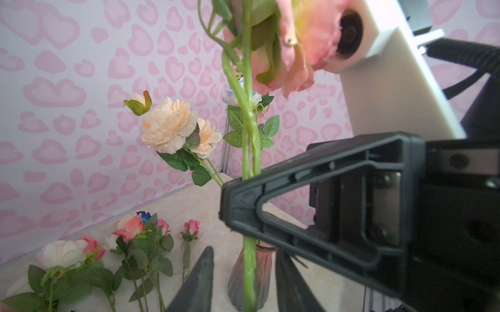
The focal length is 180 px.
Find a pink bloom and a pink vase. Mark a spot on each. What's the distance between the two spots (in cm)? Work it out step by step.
Pink bloom: pixel (129, 226), depth ≈ 47.2 cm
Pink vase: pixel (262, 270), depth ≈ 37.9 cm
Offset in the image plane ≈ 35.4 cm
Depth offset = 47.2 - 37.9 = 9.3 cm
Total distance = sqrt(offset in the image plane^2 + depth offset^2) = sqrt(35.4^2 + 9.3^2) = 36.6 cm
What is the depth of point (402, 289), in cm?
7.2
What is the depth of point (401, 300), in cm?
7.4
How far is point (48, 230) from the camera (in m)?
0.479
